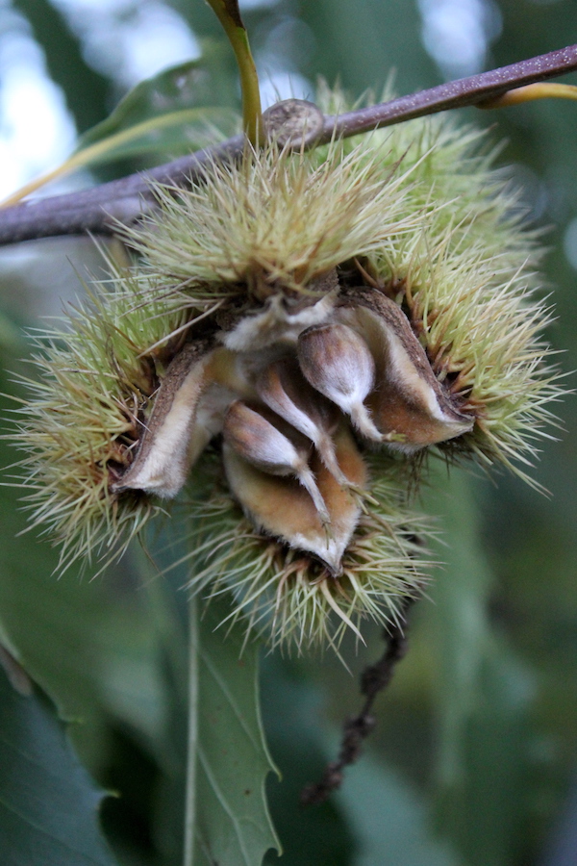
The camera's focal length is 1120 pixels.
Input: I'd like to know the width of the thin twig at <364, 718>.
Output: 3 millimeters
